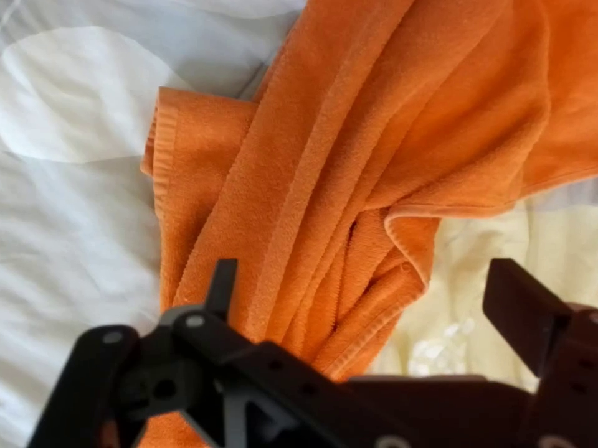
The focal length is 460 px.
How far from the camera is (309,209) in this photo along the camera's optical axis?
0.311 m

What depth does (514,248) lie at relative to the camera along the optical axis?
0.388m

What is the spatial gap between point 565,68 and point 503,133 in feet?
0.368

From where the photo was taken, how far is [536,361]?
0.443 feet

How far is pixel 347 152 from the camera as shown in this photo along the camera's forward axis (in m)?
0.299

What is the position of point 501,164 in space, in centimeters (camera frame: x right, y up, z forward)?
(12.1, 3.6, 28.1)

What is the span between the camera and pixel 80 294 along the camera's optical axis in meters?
0.328

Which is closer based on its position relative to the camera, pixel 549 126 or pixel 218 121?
pixel 218 121

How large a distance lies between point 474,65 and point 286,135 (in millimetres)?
133

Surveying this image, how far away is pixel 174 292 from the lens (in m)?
0.323

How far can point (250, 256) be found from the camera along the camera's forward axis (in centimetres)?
31.8

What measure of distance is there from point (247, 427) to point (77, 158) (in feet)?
0.884

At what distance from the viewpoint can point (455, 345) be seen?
1.270 ft

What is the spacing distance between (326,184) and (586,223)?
0.787ft

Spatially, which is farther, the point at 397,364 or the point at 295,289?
the point at 397,364

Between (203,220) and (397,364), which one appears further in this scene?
(397,364)

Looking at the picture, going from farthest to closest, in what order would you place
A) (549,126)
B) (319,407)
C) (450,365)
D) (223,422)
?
(450,365) → (549,126) → (223,422) → (319,407)

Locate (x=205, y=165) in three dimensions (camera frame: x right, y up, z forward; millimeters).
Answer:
(-65, 41, 314)

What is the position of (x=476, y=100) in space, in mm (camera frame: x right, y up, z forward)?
(117, 82, 311)

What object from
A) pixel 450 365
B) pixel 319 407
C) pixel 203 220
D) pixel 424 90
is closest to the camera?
pixel 319 407

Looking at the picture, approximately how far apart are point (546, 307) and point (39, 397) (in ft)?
1.143

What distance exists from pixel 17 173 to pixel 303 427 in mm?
310

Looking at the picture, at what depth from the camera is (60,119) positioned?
0.304 m
